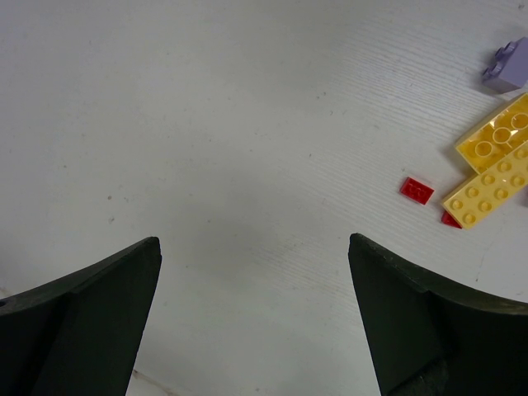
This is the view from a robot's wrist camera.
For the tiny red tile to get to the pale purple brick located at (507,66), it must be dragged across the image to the right.
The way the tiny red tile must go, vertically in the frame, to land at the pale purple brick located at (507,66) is up.
